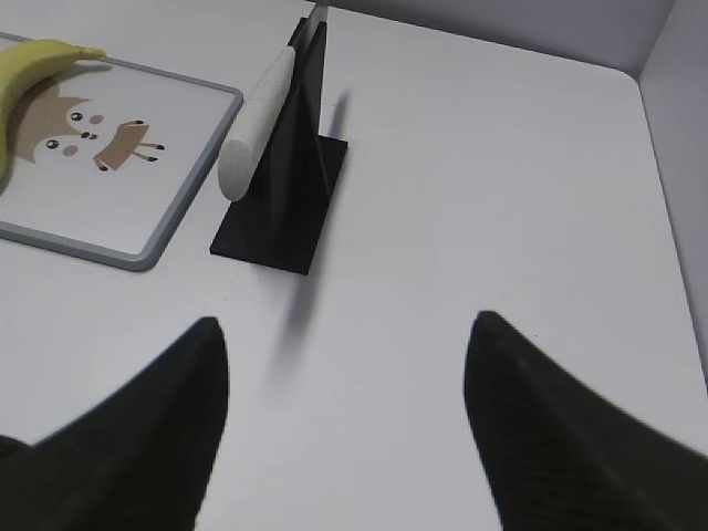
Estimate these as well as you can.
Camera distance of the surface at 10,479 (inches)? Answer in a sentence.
The distance between the lens and the surface at 10,479 is 2.5 in.
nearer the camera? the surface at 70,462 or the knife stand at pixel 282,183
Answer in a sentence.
In the depth comparison of the surface at 70,462 and the knife stand at pixel 282,183, the closer one is the surface at 70,462.
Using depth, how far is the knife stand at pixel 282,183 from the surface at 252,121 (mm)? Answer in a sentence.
The straight-line distance between the knife stand at pixel 282,183 and the surface at 252,121 is 88 mm.
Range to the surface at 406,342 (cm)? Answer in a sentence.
The surface at 406,342 sits 38.9 cm from the camera.
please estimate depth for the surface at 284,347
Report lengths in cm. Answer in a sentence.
The distance between the lens and the surface at 284,347 is 37.4 cm.
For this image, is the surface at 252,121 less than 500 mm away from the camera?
yes
